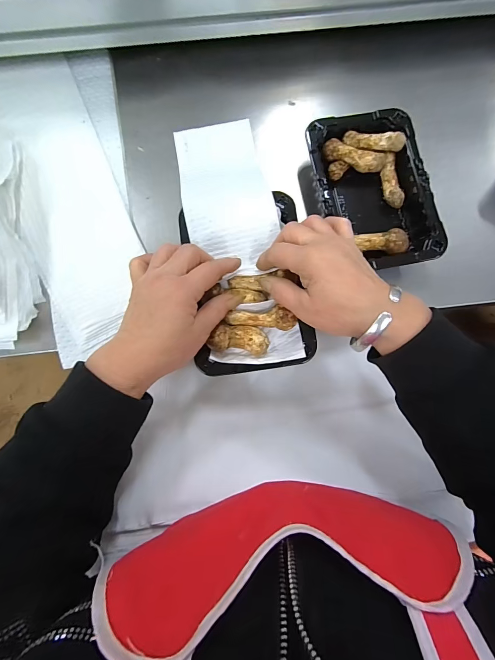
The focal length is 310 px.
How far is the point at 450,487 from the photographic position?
0.269 metres

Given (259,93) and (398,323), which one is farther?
(259,93)

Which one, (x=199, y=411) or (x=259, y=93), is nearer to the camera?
(x=199, y=411)

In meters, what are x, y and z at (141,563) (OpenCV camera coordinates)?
(-0.066, 0.147, 0.205)

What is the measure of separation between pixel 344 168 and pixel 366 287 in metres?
0.202

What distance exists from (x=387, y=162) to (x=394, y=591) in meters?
0.400

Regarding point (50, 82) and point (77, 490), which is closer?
point (77, 490)

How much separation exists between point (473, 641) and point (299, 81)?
59.1 cm

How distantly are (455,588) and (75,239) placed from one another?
1.459ft

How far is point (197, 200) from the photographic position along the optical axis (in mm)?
337

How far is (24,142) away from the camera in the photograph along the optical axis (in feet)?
1.287

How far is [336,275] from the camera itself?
24.0cm

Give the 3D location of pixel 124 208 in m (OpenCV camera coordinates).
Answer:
(-0.148, -0.148, 0.379)

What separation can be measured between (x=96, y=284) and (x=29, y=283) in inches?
2.84

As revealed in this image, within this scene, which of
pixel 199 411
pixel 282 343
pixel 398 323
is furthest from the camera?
pixel 199 411

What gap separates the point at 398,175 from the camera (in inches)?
14.24

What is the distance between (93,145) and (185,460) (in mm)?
394

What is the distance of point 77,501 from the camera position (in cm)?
27.1

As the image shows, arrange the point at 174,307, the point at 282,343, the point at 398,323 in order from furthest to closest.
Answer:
the point at 282,343
the point at 174,307
the point at 398,323

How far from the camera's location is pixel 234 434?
0.354 metres

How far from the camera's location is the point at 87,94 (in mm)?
402

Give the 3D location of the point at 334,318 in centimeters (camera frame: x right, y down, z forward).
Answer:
(7.2, -0.9, 24.8)

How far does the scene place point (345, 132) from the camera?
35.2 centimetres
